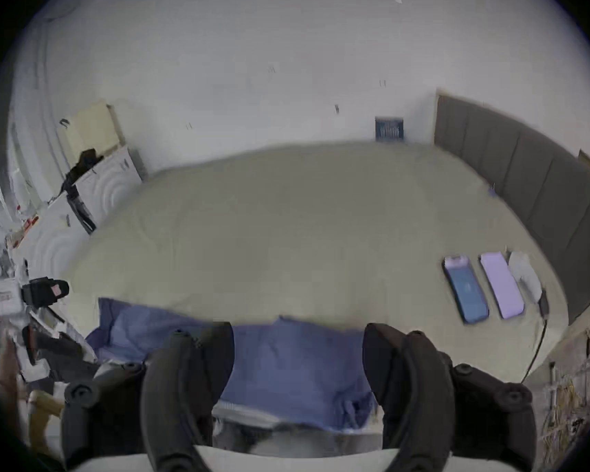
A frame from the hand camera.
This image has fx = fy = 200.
3D distance between point (209, 108) and point (388, 198): 117.4 cm.
estimated depth of point (209, 108): 99.3 cm.
point (221, 183) compared to point (323, 132), nearer: Point (221, 183).
point (388, 198) depth: 52.4 cm.
point (311, 244) depth (from camera): 44.4 cm.
